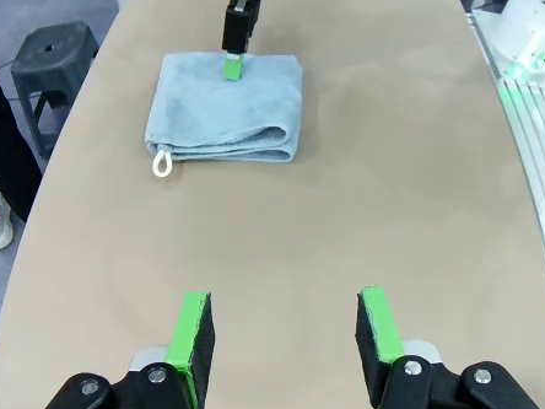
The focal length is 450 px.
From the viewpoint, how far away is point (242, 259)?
44.3cm

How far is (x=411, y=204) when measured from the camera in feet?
1.575

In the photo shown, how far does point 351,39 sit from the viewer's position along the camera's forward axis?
63.0cm

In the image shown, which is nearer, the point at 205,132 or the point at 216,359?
the point at 216,359

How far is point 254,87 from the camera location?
1.806ft

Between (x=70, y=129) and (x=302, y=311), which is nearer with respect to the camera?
(x=302, y=311)

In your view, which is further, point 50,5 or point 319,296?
point 50,5

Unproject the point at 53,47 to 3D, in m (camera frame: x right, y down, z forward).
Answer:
(-0.771, -0.544, 1.363)

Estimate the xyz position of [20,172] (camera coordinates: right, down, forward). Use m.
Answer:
(-0.712, -0.086, 1.116)

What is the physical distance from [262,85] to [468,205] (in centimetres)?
29.3

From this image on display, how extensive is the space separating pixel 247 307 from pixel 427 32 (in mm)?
518

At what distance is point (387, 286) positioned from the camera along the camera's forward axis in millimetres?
429

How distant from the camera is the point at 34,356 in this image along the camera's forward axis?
1.255 feet

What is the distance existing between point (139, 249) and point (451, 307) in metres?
0.324

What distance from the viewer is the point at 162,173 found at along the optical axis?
0.494 metres

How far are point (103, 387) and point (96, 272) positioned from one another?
36.9 cm

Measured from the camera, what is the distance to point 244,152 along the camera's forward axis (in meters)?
0.508

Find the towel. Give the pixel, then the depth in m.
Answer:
[227,106], 0.537 m

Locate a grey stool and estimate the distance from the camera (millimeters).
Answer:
(54,57), 1321 millimeters
